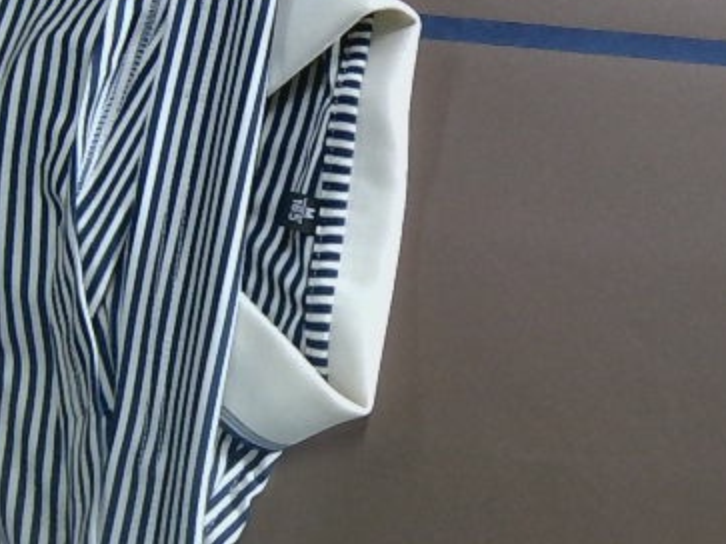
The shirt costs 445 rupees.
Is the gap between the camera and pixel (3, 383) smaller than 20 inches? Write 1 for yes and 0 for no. 1
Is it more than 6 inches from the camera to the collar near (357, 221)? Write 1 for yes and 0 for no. 1
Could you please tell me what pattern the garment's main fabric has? The fabric has dark navy and white stripes.
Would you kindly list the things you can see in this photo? There is a striped shirt with a pale collar and a small dark label, lying on a brown surface with a blue stripe.
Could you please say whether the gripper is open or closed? I can't tell, because no gripper is visible in the photo.
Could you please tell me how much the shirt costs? 445 rupees
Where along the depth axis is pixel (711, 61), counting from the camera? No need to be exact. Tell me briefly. Close to 13 inches.
